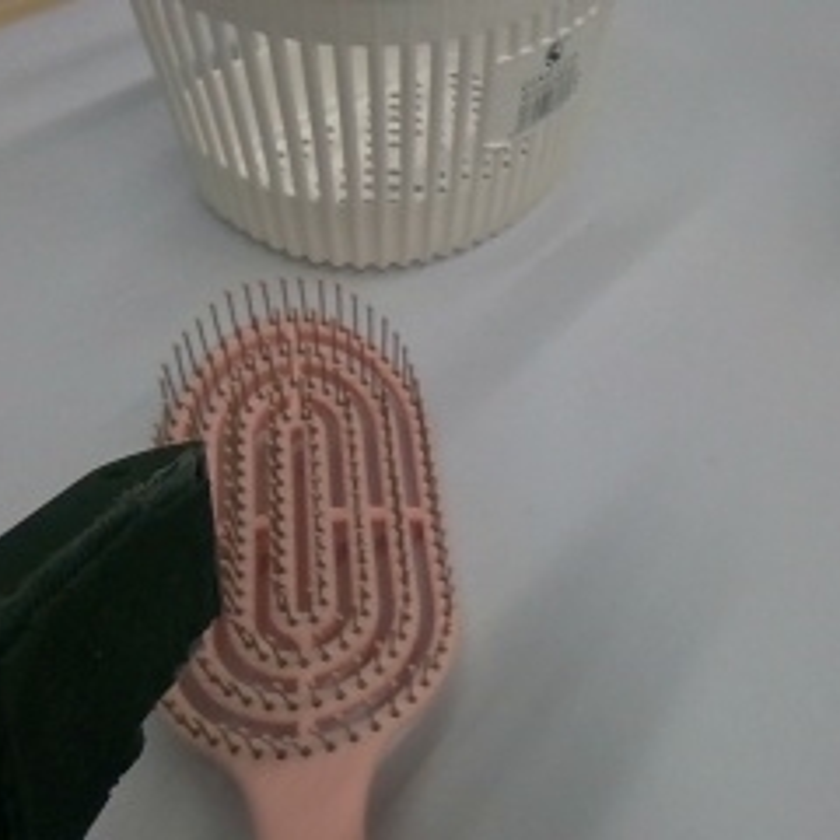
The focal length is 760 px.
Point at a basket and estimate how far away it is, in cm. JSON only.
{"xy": [376, 120], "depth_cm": 20.5}
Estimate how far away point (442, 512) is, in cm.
21.2
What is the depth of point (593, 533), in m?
0.215
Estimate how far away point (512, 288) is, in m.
0.266
